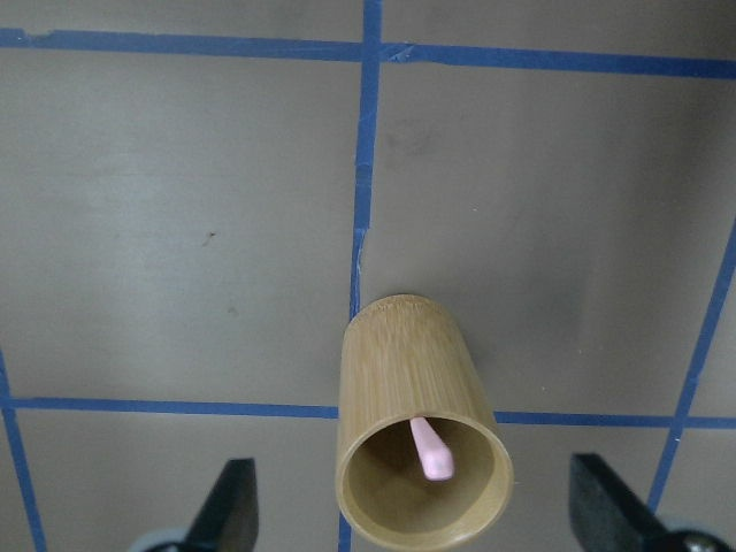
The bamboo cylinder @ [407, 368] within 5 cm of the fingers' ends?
Nope
